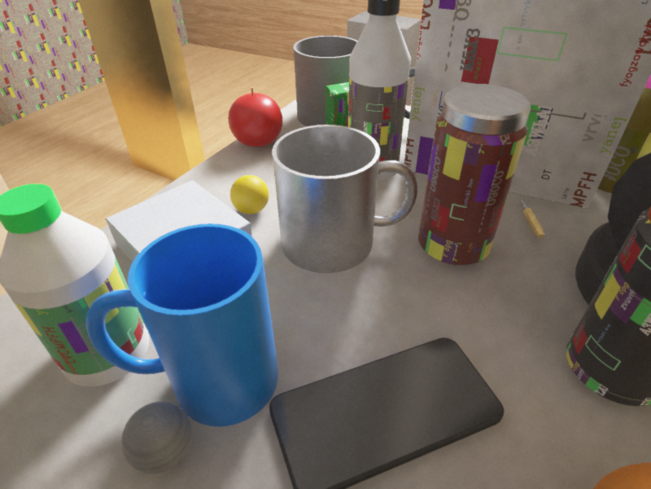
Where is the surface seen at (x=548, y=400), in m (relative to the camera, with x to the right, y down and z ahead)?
(0.153, 0.106, 0.306)

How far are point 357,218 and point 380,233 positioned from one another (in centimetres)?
7.7

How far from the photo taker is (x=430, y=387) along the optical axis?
12.02 inches

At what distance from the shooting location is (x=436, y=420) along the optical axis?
0.944ft

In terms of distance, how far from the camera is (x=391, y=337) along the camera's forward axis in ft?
1.14

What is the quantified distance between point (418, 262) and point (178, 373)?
0.770 feet

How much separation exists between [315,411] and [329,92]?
0.38 metres

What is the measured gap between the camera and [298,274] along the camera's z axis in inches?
15.77

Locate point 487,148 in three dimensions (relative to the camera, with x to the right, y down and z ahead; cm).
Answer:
(11.7, -6.9, 32.3)

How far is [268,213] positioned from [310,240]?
10.6 cm

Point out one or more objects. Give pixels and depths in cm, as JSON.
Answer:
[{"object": "bottle", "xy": [64, 284], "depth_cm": 25.8}, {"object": "plug", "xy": [532, 220], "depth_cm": 44.3}, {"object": "ball", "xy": [249, 194], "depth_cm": 44.0}]

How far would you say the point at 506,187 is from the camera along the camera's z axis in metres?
0.36

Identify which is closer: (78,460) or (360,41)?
(78,460)

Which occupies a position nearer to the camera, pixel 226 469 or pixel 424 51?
pixel 226 469

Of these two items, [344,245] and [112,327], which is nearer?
[112,327]

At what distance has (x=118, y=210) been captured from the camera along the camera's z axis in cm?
190.2

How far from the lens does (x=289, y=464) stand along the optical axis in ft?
0.88

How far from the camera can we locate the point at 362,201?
36.4 centimetres
